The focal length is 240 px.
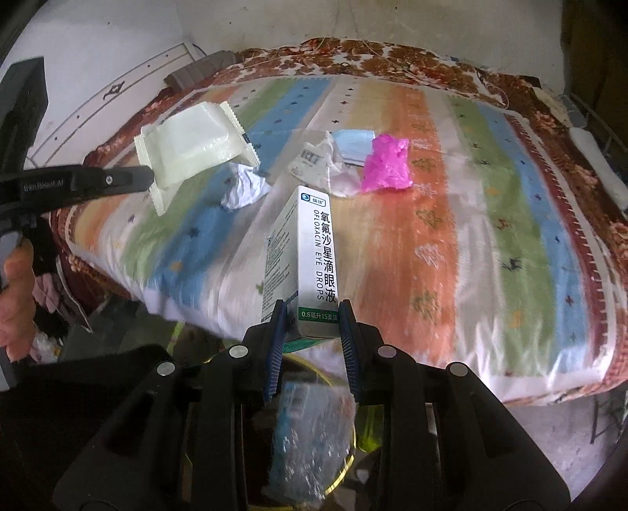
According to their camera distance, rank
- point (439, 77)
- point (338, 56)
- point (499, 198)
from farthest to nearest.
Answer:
1. point (338, 56)
2. point (439, 77)
3. point (499, 198)

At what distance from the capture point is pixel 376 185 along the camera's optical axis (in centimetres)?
32.9

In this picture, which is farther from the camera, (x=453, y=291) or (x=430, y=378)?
(x=453, y=291)

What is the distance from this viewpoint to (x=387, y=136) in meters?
0.335

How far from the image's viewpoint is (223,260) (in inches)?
12.26

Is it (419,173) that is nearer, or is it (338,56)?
(419,173)

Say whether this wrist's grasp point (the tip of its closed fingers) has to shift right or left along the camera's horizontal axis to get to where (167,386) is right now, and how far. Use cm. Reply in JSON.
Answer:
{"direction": "left", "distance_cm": 4.7}

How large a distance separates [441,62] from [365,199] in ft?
3.045

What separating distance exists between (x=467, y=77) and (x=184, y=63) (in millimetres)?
1512

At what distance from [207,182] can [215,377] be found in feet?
1.402

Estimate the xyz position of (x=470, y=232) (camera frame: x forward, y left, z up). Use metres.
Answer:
(0.302, -0.236, 0.024)

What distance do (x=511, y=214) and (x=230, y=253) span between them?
46.4 centimetres

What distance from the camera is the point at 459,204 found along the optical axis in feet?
1.099

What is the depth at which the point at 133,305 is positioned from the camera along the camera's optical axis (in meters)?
0.839

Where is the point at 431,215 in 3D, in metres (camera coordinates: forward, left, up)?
(0.324, -0.178, 0.048)

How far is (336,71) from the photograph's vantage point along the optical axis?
74.3 centimetres

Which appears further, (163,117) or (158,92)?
(158,92)

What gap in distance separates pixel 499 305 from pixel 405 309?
138 mm

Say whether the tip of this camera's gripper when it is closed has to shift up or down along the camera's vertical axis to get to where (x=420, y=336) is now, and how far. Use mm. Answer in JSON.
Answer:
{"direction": "down", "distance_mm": 61}

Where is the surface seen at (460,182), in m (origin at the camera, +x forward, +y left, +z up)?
(0.362, -0.266, 0.118)

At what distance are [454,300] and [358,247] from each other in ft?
0.464

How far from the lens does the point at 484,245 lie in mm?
287

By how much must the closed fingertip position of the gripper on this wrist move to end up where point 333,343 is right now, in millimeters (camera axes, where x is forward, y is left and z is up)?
(128, -23, -70)

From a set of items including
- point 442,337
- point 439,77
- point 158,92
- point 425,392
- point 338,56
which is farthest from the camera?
point 158,92

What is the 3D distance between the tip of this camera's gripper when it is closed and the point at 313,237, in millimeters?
45

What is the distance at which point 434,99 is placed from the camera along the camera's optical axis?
1.884ft

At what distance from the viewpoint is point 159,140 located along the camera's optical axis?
0.137 meters
